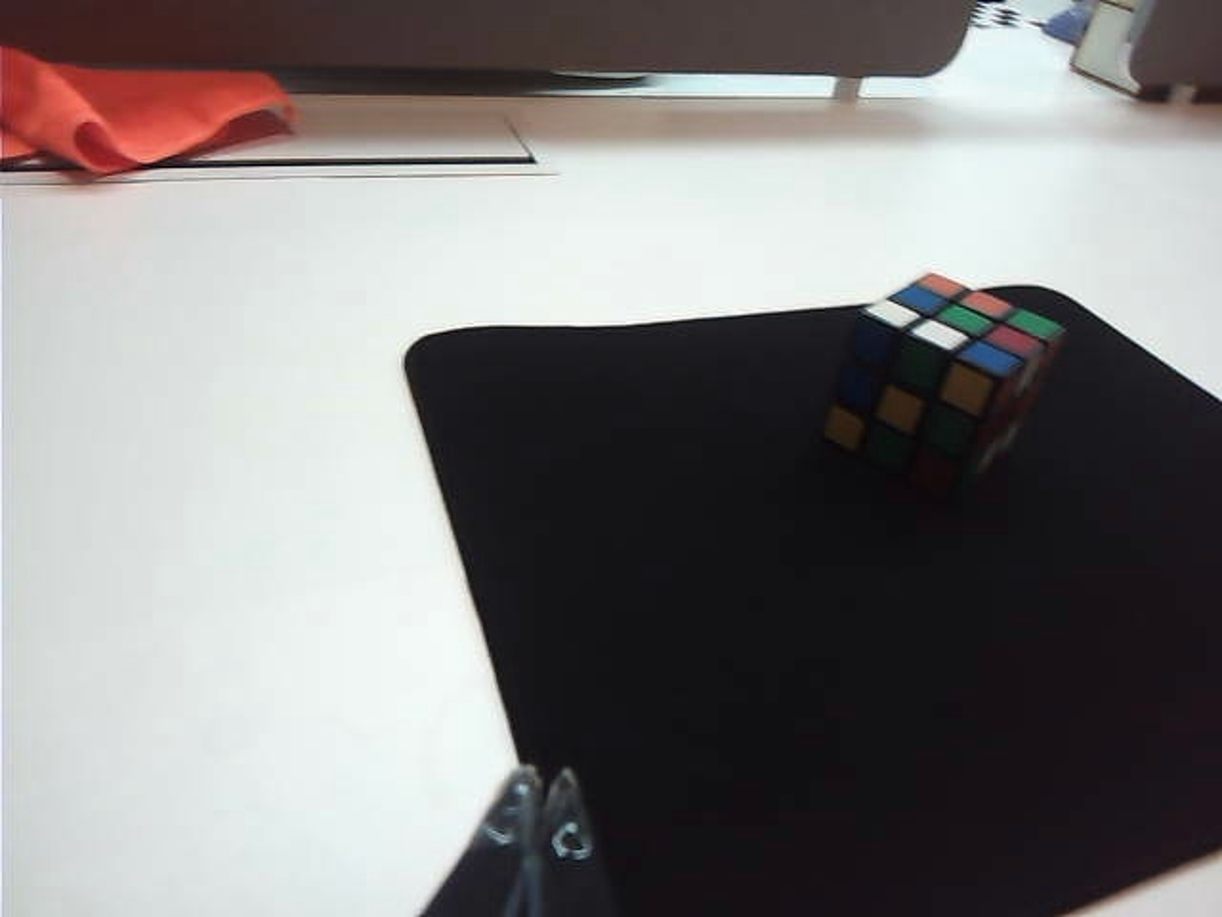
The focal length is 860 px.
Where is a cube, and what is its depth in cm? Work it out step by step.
Location: (944, 371)
Edge pixels: (892, 470), (978, 291)
Apparent span = √((978 - 892)² + (470 - 291)²) = 199 px
True span ≈ 7.6 cm
Depth = focal length × true span / apparent span = 860 × 7.6 / 199 = 32.8 cm
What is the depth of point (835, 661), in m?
0.260
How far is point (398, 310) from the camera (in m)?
0.398
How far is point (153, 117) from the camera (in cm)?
50.5
